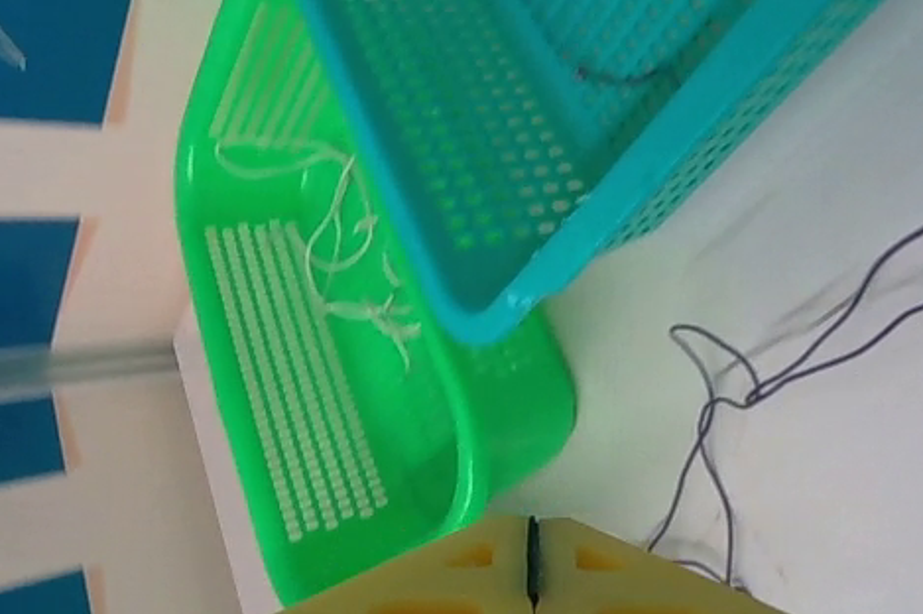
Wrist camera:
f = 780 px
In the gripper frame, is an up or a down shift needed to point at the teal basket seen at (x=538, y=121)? Down.
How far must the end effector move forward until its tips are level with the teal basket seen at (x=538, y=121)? About 31.1 centimetres.
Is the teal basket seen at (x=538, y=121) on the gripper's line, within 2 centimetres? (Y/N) N.
